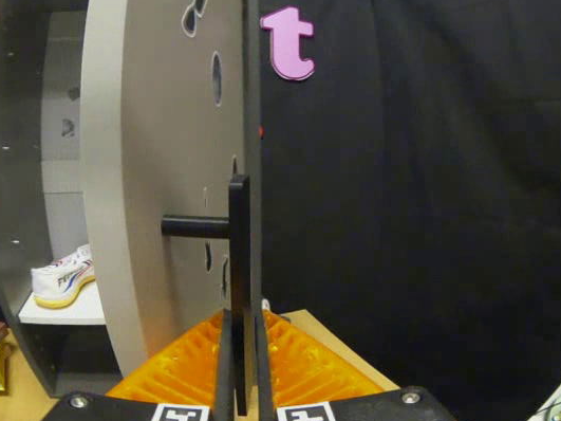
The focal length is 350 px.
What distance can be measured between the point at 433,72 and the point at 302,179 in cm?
56.4

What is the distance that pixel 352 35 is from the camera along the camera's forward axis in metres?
0.997

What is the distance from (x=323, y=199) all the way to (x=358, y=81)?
17.83 inches

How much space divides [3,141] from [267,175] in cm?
72.6

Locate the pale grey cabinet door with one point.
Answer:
[149,125]

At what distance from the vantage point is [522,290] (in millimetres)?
748

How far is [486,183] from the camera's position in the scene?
83.8 centimetres

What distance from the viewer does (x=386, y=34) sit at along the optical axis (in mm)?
1018

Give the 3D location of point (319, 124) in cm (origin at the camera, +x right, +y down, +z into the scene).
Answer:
(12.3, -29.9, 102.5)

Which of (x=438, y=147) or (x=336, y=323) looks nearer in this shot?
(x=438, y=147)

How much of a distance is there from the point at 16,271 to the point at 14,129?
25.3 centimetres

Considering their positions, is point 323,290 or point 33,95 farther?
point 323,290

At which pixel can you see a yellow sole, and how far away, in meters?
[56, 304], 0.398 meters

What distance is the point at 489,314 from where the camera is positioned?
2.757 feet

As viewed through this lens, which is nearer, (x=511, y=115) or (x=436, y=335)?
(x=511, y=115)

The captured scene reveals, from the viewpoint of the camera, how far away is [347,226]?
3.696ft

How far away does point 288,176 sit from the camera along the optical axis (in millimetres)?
1026

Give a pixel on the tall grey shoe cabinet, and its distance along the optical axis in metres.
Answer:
[1,146], 0.365 metres

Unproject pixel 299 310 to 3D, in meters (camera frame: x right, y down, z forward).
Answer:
(0.067, 0.377, 1.097)

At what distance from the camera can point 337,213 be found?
110.5 cm
